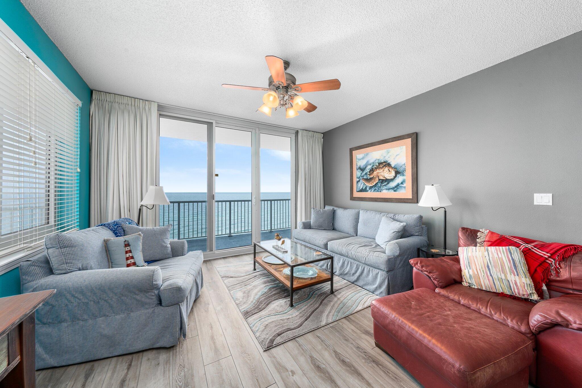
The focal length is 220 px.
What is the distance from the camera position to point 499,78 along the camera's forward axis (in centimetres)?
238

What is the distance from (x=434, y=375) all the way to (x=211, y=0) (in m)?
2.80

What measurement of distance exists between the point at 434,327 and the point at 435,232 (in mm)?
2024

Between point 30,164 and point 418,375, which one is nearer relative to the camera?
point 418,375

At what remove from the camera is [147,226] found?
10.4 ft

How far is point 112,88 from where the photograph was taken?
116 inches

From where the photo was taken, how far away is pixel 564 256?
63.0 inches

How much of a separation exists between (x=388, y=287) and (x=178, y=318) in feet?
6.97

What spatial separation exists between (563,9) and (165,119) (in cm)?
458

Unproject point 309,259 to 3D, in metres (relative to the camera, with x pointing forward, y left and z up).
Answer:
(2.50, -0.21, -0.74)

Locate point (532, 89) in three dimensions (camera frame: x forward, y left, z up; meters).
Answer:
(2.16, -2.35, 1.01)

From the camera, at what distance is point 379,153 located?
12.3 ft

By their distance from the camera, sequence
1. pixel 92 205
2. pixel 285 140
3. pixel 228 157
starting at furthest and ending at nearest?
pixel 285 140, pixel 228 157, pixel 92 205

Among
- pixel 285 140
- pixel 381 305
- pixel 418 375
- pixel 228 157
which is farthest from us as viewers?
pixel 285 140

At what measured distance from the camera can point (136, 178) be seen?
10.6ft

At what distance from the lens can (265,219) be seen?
5855mm

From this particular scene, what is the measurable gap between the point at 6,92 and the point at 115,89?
174cm

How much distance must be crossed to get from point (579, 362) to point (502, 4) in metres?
2.29

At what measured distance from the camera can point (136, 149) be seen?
323cm

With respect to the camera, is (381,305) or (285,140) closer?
(381,305)

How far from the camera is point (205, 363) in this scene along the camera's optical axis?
1.57m

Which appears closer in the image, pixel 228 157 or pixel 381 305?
pixel 381 305

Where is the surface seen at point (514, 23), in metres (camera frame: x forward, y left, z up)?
(1.79, -1.81, 1.38)
